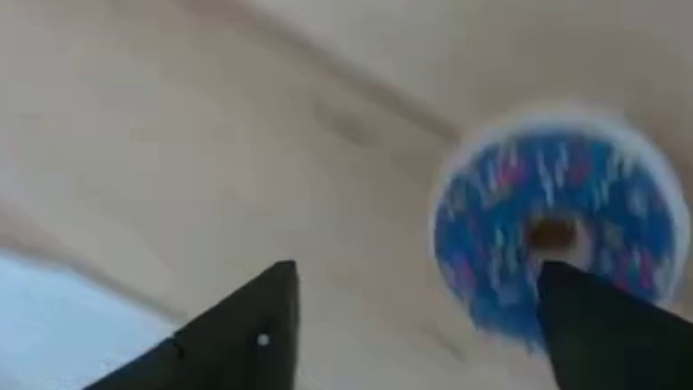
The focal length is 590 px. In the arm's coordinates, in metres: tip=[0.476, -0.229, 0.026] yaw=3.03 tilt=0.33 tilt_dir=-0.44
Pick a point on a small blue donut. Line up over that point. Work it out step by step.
Small blue donut: at (559, 230)
Spot straight below the gripper: (434, 257)
Error right in the picture ≈ 0.024 m
Error up in the picture ≈ 0.009 m
Picture right, in the arm's axes = (cos(yaw), sin(yaw)) = (cos(3.03), sin(3.03)) = (-0.994, 0.111)
Picture up, in the arm's axes = (-sin(yaw), cos(yaw)) = (-0.111, -0.994)
Move = error right × picture right + error up × picture up = 0.024 × (-0.994, 0.111) + 0.009 × (-0.111, -0.994) = (-0.025, -0.006) m
New position = tip + move = (0.476, -0.229) + (-0.025, -0.006) = (0.451, -0.235) m
Distance to move = √((-0.025)² + (-0.006)²) = 0.026 m
Lined up to begin with (within 0.02 m)? 0.026 ≥ 0.02, so no
